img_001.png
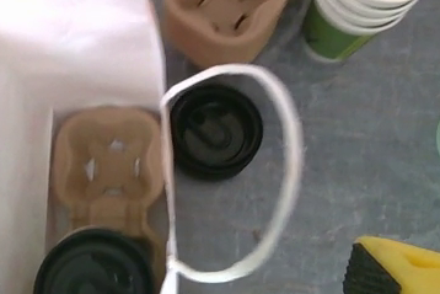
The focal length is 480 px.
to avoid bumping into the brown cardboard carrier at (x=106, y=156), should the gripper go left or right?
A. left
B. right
B
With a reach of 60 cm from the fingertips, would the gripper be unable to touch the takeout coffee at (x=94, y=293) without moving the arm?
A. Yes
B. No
B
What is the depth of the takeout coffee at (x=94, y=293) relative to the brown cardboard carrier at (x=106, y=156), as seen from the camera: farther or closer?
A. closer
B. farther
A
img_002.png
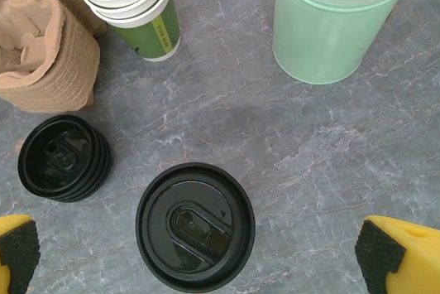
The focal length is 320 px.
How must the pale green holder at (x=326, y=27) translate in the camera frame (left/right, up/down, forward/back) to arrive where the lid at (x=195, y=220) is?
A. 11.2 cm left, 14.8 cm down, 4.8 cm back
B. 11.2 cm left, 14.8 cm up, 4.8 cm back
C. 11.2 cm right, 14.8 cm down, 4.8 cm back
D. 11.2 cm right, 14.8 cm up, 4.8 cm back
A
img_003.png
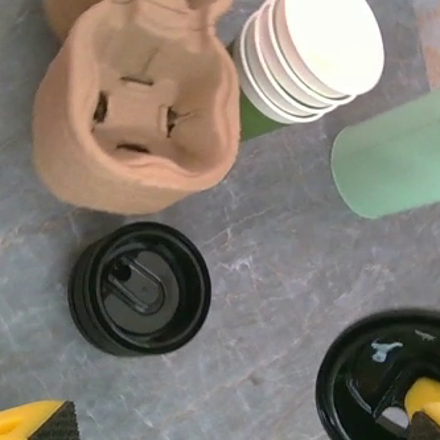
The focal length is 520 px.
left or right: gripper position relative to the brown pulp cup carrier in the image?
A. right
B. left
A
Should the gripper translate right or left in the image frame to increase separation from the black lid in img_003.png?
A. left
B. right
B
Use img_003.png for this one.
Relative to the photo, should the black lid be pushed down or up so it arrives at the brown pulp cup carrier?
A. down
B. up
B
